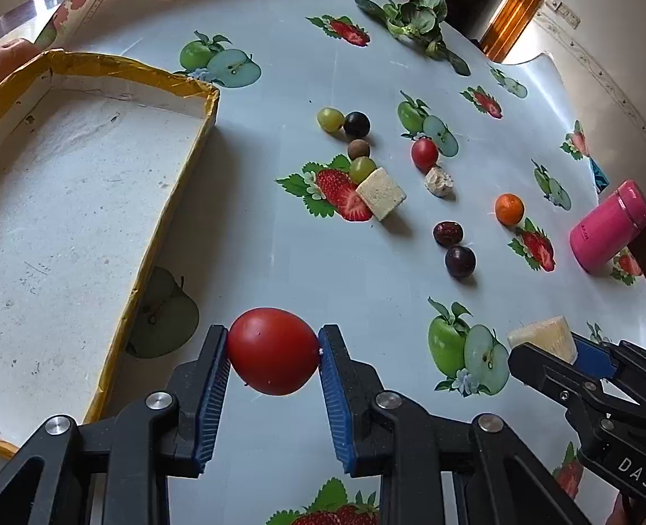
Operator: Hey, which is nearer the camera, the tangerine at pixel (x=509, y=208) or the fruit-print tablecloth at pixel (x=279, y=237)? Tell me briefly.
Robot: The fruit-print tablecloth, by the look of it.
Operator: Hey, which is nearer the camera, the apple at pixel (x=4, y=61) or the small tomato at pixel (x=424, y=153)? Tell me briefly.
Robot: The apple, by the look of it.
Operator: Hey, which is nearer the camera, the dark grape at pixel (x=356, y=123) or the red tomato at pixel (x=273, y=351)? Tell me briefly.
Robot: The red tomato, by the look of it.
